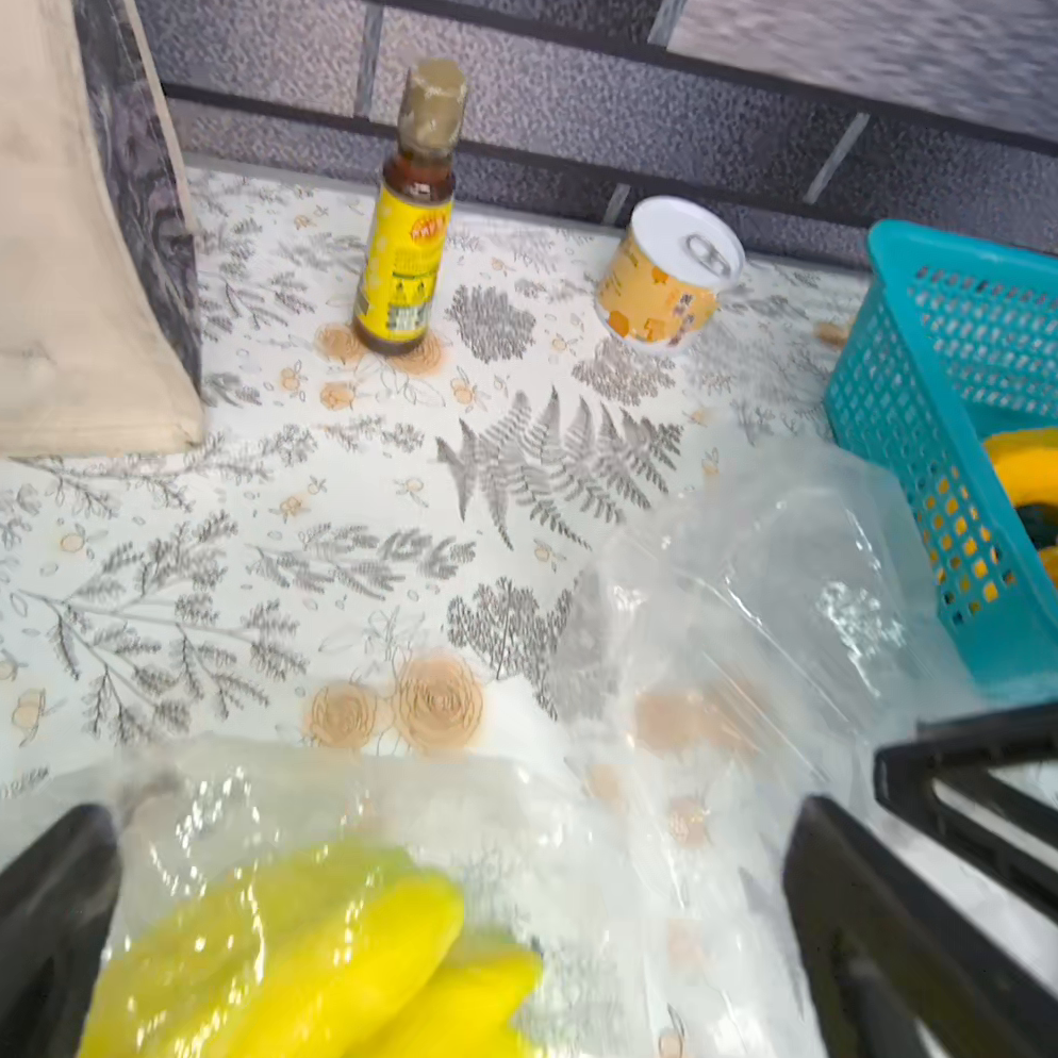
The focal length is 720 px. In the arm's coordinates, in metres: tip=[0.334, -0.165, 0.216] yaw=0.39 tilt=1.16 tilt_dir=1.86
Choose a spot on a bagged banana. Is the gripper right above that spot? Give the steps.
Bagged banana: at (293, 945)
Going straight down, the gripper lands at: (328, 944)
Error right in the picture ≈ -0.010 m
Error up in the picture ≈ 0.000 m
Picture right, in the arm's axes = (cos(yaw), sin(yaw)) = (cos(0.39), sin(0.39)) = (0.925, 0.380)
Picture up, in the arm's axes = (-sin(yaw), cos(yaw)) = (-0.380, 0.925)
Move = error right × picture right + error up × picture up = -0.010 × (0.925, 0.380) + 0.000 × (-0.380, 0.925) = (-0.009, -0.004) m
New position = tip + move = (0.334, -0.165) + (-0.009, -0.004) = (0.325, -0.169) m
Length of the move = √((-0.009)² + (-0.004)²) = 0.010 m
Lined up (within 0.02 m)? 0.010 < 0.02, so yes
